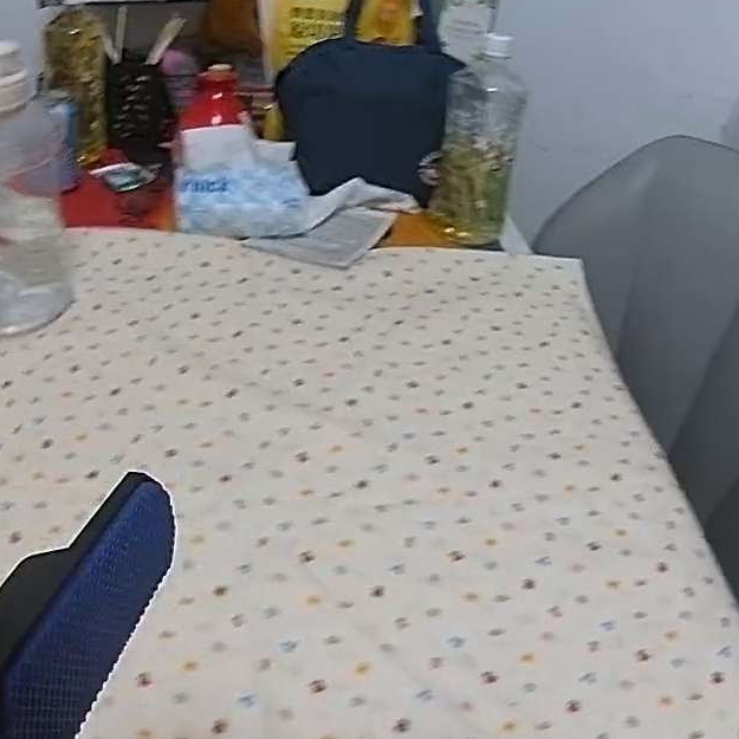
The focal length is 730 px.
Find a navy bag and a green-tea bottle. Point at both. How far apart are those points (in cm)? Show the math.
Navy bag: pixel (371, 109), depth ~ 81.6 cm
Green-tea bottle: pixel (486, 156), depth ~ 78.2 cm
Offset in the image plane ~ 14.3 cm
Depth offset = 81.6 - 78.2 = 3.4 cm
Distance = sqrt(offset in the image plane**2 + depth offset**2) = sqrt(14.3**2 + 3.4**2) = 14.7 cm
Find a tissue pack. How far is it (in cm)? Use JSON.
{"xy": [235, 203], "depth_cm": 71.2}
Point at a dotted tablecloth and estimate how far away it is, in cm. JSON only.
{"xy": [271, 464], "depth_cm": 45.7}
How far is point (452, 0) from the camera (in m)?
1.042
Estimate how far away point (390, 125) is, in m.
0.826
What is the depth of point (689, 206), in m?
0.825
